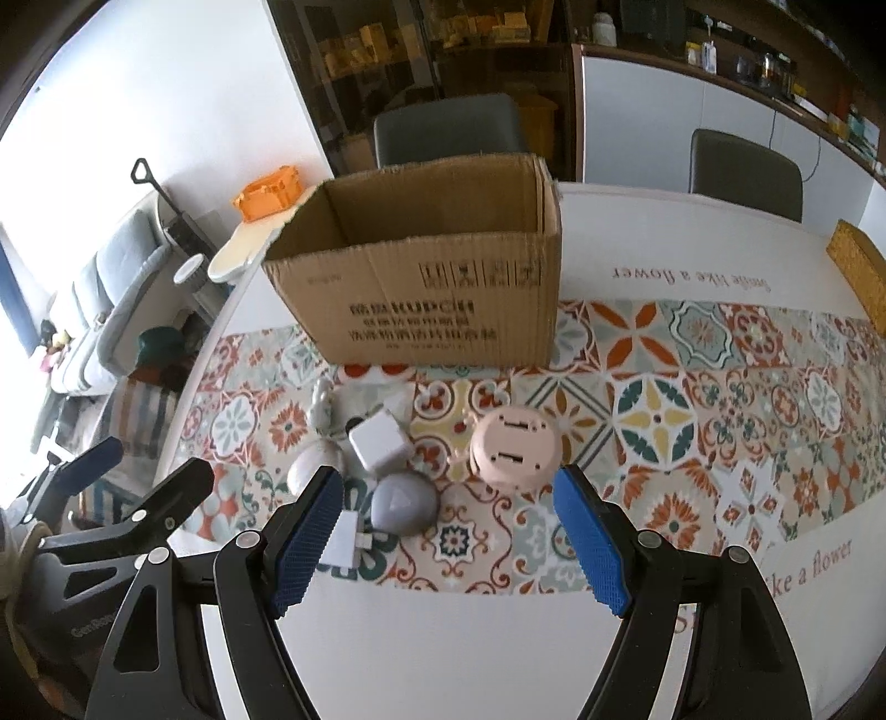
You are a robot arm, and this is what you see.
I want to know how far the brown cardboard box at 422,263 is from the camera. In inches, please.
8.5in.
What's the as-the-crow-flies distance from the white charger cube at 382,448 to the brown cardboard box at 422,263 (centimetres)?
14.7cm.
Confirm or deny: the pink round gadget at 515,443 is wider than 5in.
No.
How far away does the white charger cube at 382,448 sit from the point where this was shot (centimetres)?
27.0cm.
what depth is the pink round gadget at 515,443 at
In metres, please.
0.246m.
